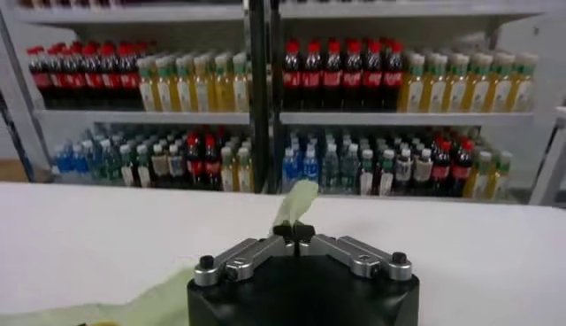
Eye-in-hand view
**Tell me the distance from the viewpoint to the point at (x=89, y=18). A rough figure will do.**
around 1.01 metres

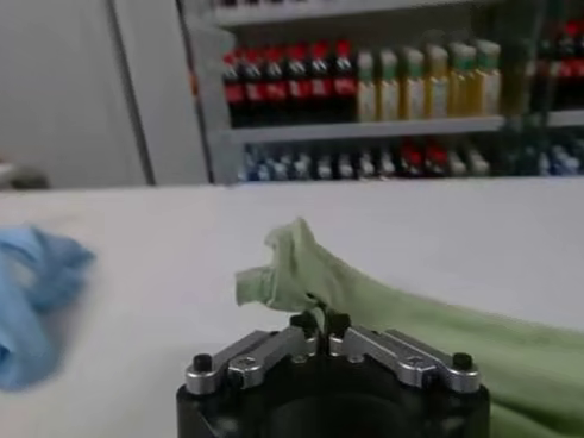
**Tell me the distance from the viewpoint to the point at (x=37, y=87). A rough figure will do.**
around 2.03 metres

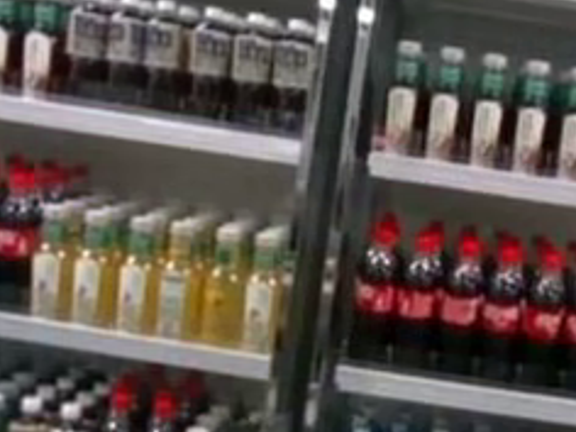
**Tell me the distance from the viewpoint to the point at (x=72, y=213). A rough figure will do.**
around 1.46 metres

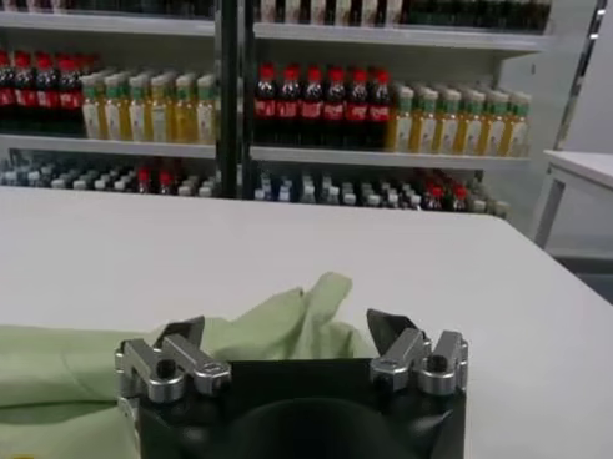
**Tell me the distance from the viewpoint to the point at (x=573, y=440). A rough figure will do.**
around 0.27 metres

